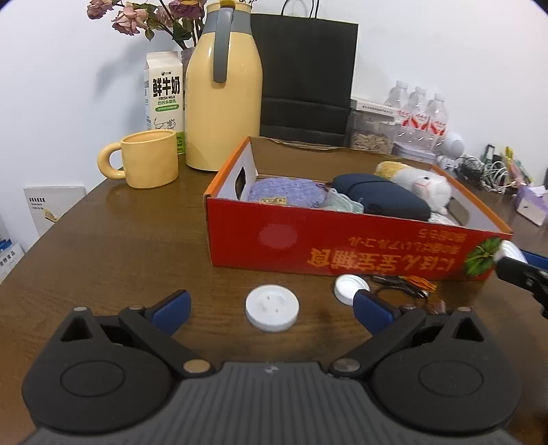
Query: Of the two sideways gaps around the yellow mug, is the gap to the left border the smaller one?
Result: Yes.
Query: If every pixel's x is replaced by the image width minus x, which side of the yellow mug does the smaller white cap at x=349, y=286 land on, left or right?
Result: Left.
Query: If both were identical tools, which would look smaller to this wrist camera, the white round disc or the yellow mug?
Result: The yellow mug.
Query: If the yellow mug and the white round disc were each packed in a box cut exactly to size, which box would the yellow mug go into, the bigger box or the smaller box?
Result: The bigger box.
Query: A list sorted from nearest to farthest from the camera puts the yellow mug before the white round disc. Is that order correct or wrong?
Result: Wrong.
